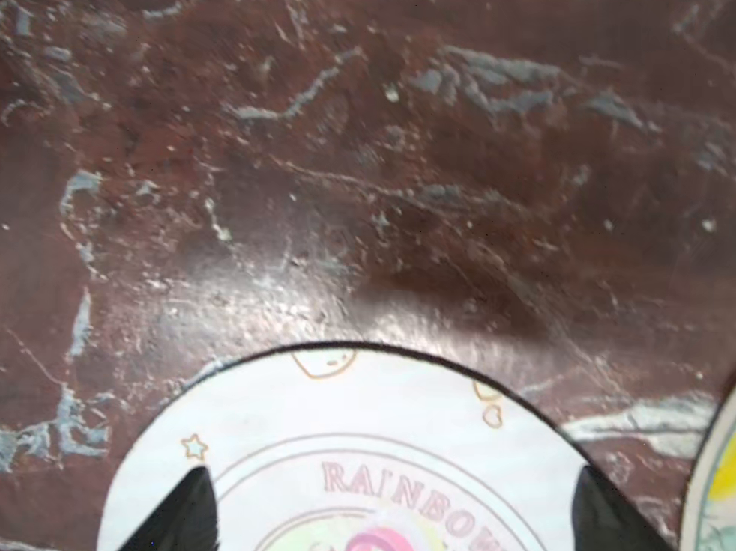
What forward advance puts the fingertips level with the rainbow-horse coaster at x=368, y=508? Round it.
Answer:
3 cm
